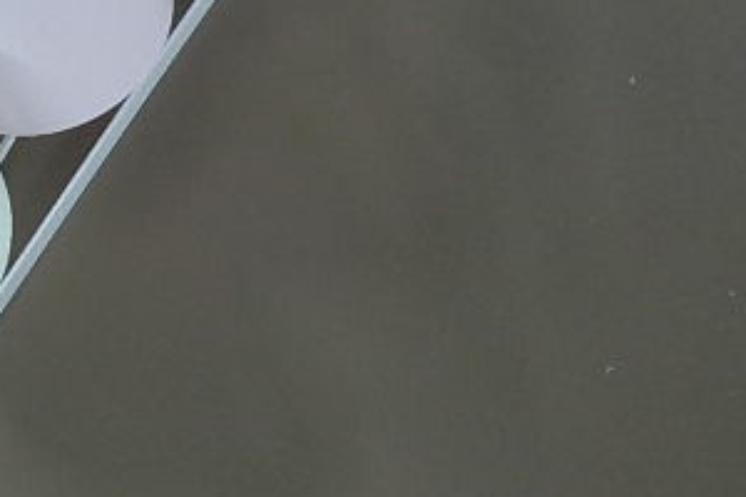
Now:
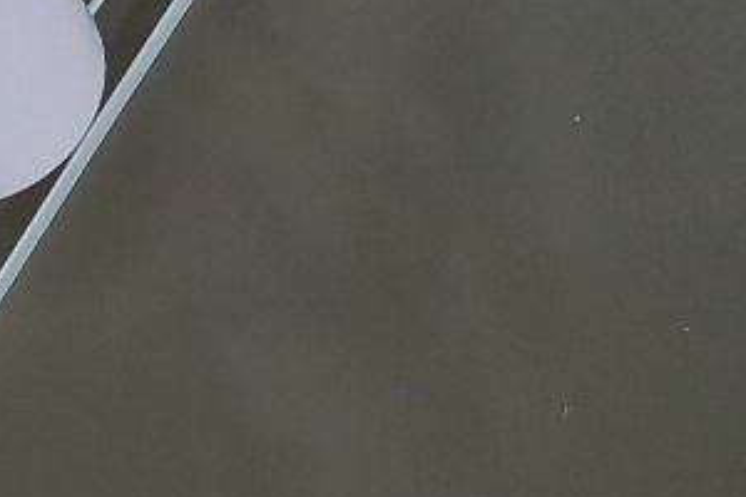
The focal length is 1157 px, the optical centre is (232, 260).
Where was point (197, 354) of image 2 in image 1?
[243, 297]
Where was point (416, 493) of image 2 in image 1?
[455, 444]
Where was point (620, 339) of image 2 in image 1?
[665, 301]
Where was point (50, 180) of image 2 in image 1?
[109, 116]
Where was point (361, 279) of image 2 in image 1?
[410, 231]
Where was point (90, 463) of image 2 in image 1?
[133, 400]
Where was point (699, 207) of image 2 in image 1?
out of view
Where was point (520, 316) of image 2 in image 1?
[567, 274]
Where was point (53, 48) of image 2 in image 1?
out of view
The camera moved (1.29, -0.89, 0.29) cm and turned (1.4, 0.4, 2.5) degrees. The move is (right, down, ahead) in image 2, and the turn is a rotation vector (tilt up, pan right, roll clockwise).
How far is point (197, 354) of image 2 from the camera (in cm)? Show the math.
Same point in image 1: (243, 297)
Lens distortion: small
With the camera's turn undone = (243, 297) rotated by (-1.4, -0.4, -2.5) degrees = (237, 325)
Shift in x = 237 - 197 = 40 px
Pixels from centre = 237 - 232 = 5 px
Depth = (focal length * move right - pixels from centre * move ahead) / shift = (1157 * 1.29 - 5 * 0.29) / 40 = (1492.53 - 1.45) / 40 = 1491.08 / 40 = 37.3 cm
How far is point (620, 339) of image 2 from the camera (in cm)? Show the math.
Same point in image 1: (665, 301)
Lens distortion: small
With the camera's turn undone = (665, 301) rotated by (-1.4, -0.4, -2.5) degrees = (658, 310)
Shift in x = 658 - 620 = 38 px
Pixels from centre = 658 - 232 = 426 px
Depth = (focal length * move right - pixels from centre * move ahead) / shift = (1157 * 1.29 - 426 * 0.29) / 38 = (1492.53 - 123.54) / 38 = 1368.99 / 38 = 36.0 cm
